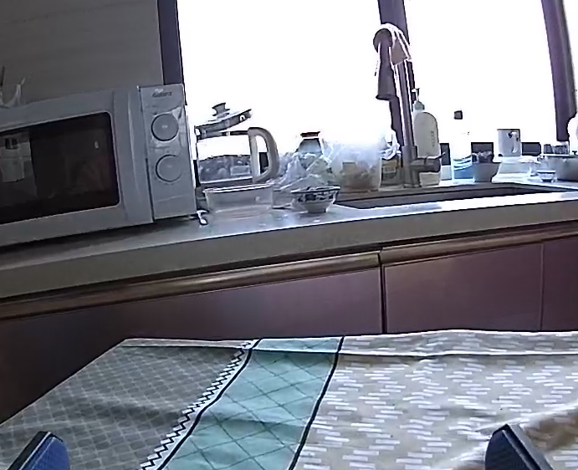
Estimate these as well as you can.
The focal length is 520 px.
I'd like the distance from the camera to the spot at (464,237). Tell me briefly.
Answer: The depth is 0.83m.
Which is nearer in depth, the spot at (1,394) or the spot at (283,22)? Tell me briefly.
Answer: Pretty sure it's the spot at (1,394).
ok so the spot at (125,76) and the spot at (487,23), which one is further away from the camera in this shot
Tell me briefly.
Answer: Looks like the spot at (487,23).
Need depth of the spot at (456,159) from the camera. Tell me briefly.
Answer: The spot at (456,159) sits about 1.41m away.
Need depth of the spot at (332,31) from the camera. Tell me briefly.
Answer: About 1.45m.
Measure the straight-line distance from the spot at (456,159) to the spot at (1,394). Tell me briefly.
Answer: About 1.27m apart.
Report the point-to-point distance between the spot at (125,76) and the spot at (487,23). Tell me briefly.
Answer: Roughly 1.22m.
